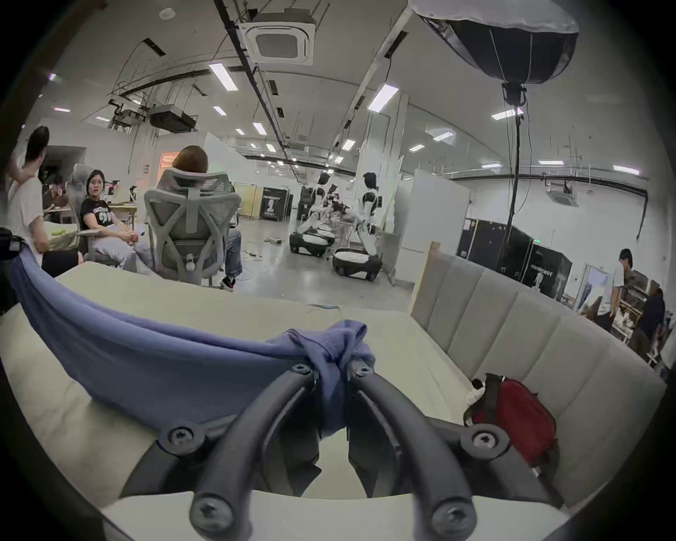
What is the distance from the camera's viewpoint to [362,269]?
2817mm

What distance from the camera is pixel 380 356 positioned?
0.607 meters

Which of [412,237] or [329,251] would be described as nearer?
[412,237]

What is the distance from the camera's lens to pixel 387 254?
3451mm

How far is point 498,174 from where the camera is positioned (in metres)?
4.950

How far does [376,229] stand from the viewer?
2.911 metres

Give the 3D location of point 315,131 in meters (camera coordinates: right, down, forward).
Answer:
(-0.921, -5.688, 6.914)

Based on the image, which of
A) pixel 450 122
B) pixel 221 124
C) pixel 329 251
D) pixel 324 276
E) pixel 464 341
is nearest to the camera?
pixel 464 341

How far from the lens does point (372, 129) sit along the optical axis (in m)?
4.893

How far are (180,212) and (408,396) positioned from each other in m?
1.152

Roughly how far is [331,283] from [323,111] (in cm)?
682.5

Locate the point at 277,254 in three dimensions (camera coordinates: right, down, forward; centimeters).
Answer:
(-105.0, -27.5, 334.7)

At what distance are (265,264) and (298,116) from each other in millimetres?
6899

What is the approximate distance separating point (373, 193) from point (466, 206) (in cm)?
155.9

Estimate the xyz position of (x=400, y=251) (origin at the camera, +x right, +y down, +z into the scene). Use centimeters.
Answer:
(92.9, -29.2, 290.1)

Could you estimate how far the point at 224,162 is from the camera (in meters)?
5.939

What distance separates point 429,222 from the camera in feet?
9.052

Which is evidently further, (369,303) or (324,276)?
(324,276)

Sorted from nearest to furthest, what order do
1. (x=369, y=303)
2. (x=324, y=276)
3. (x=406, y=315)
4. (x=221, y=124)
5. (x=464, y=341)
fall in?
(x=464, y=341) < (x=406, y=315) < (x=369, y=303) < (x=324, y=276) < (x=221, y=124)

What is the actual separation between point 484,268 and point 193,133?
8.119 m

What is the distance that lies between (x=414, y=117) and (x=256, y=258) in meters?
6.702

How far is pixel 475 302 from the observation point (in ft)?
1.877

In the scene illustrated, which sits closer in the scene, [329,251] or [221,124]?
[329,251]
